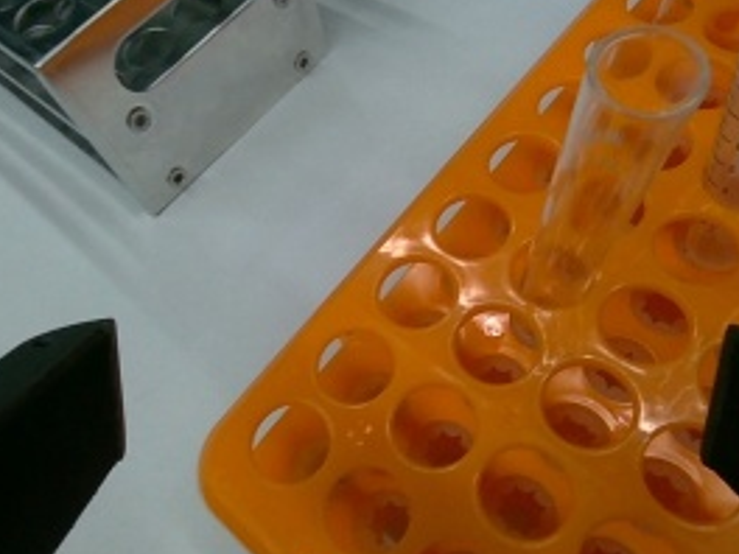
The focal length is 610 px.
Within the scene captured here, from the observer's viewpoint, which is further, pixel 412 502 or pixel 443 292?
pixel 443 292

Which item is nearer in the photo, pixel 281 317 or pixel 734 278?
pixel 734 278

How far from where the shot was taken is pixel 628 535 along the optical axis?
0.114m

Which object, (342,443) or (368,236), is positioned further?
(368,236)

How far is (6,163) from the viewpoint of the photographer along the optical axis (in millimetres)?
262

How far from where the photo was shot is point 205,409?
191 millimetres

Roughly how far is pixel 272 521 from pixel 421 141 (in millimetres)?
151

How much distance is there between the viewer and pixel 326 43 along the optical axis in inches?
10.35

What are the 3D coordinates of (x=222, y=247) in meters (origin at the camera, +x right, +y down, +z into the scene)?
(-0.054, -0.011, 0.220)

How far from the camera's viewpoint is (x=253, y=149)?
24.1 centimetres

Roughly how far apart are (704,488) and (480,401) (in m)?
0.045

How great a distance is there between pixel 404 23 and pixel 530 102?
0.115 meters

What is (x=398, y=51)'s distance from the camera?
25.3cm

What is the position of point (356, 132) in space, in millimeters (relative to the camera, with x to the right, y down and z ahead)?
(-5, -55, 236)

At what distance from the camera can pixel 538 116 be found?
16.4cm

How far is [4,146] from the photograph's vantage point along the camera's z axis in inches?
10.56

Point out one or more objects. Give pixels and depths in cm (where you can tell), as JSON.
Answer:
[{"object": "uncapped clear tube", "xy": [611, 155]}, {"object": "orange rack", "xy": [239, 496], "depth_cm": 12.8}]

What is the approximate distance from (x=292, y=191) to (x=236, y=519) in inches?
5.14
